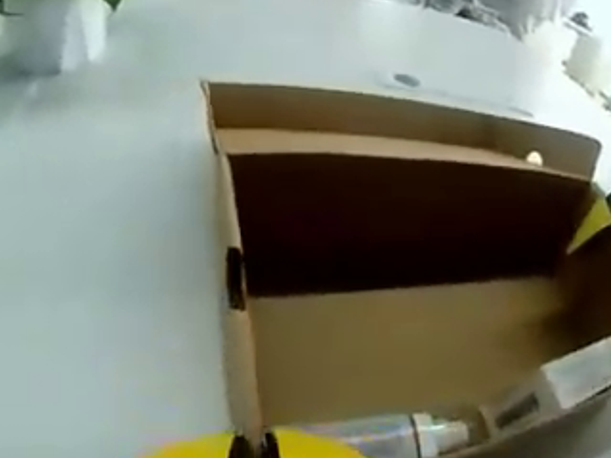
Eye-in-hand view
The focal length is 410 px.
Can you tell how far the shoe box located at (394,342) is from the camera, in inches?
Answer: I'd estimate 9.4 inches.
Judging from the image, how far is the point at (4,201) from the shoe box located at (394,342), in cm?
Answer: ~31.4 centimeters
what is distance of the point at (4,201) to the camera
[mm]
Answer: It's 261 millimeters away.
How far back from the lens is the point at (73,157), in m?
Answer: Depth: 0.311 meters.
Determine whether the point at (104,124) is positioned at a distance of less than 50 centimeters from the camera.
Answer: yes
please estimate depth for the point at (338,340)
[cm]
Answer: Its depth is about 23.2 centimeters.
